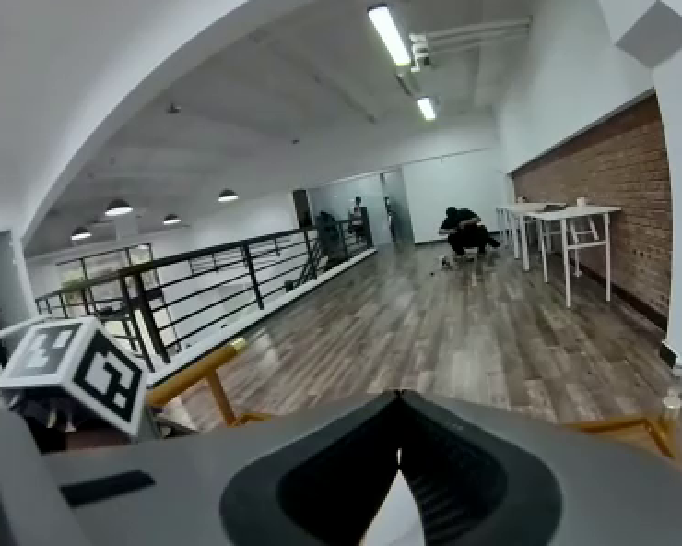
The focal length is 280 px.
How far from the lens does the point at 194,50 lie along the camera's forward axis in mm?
1298

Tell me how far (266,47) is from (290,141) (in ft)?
7.80

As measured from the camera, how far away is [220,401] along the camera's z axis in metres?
0.46

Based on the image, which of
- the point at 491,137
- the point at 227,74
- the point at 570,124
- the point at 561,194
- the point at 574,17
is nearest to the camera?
the point at 574,17

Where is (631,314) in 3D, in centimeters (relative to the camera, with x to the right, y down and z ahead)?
(194.6, 32.8, 126.4)

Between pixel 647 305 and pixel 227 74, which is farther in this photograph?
pixel 227 74

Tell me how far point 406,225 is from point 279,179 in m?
2.52

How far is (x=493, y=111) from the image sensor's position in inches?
166.85

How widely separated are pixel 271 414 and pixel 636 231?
2632 millimetres

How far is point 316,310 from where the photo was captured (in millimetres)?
3363

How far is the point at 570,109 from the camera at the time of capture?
1600 millimetres

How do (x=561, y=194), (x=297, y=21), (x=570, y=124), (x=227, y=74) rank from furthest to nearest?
(x=227, y=74)
(x=561, y=194)
(x=297, y=21)
(x=570, y=124)

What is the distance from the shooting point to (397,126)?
4559 millimetres

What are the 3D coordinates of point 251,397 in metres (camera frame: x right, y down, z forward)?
(-0.606, 0.814, 1.787)

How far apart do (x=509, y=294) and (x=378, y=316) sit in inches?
50.43

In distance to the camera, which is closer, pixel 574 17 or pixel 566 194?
pixel 574 17

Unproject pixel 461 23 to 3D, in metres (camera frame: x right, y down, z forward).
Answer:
(1.224, -2.831, 2.242)

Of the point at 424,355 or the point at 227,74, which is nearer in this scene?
the point at 424,355

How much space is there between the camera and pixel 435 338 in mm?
1938

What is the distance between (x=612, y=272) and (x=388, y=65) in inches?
145.06

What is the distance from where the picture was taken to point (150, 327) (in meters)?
2.28

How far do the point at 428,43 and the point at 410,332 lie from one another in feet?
9.63

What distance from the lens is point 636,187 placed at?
1122 millimetres
